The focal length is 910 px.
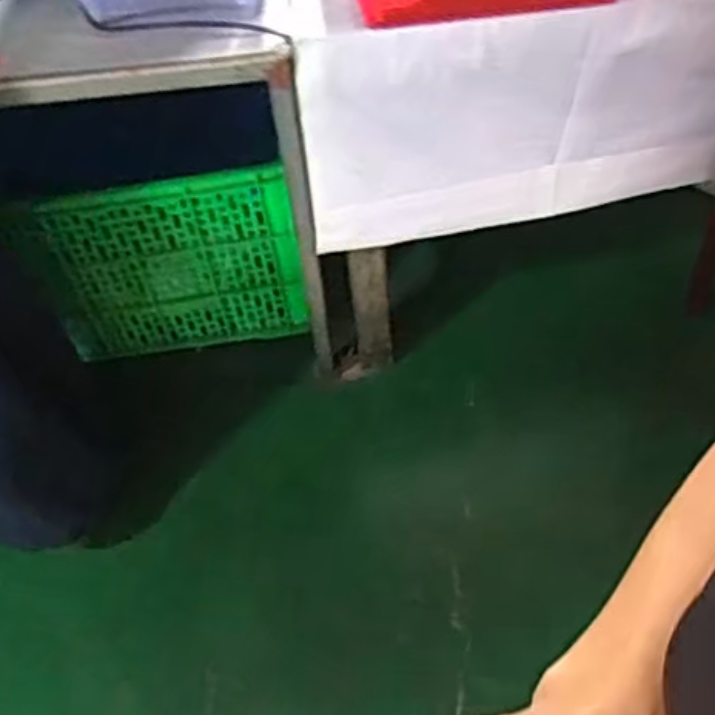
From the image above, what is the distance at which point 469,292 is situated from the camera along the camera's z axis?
60.84 inches

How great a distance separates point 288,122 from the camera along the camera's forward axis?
1170mm

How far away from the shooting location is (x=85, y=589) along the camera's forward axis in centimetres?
142.1

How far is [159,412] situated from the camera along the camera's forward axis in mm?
1522

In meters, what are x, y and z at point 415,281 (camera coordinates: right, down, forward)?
(0.099, -0.130, 1.524)

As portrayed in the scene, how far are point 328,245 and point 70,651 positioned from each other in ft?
2.245

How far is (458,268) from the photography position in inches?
58.38

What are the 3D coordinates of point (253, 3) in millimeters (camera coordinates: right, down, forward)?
(-129, -439, 1113)

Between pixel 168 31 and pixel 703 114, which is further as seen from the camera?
pixel 703 114

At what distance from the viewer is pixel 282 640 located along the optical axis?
139.5 cm

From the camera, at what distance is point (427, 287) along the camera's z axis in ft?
5.051

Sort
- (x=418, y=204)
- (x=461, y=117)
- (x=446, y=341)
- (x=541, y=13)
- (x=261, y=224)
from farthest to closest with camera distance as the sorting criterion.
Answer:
(x=446, y=341) → (x=261, y=224) → (x=418, y=204) → (x=461, y=117) → (x=541, y=13)

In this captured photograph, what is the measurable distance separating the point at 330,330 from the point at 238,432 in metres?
0.247

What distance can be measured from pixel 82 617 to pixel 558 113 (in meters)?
0.992

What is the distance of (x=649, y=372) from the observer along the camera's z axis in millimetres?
1697

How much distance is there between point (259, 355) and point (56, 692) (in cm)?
60.0

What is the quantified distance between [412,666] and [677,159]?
0.866m

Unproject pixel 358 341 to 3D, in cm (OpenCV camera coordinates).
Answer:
(0.3, -2.9, 159.0)

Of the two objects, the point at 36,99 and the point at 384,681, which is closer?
the point at 36,99

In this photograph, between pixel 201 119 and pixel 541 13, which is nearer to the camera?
pixel 541 13

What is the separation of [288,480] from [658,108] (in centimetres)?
92.3

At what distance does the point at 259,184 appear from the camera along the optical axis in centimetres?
139.3

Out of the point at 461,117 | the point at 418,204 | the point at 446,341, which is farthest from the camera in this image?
the point at 446,341
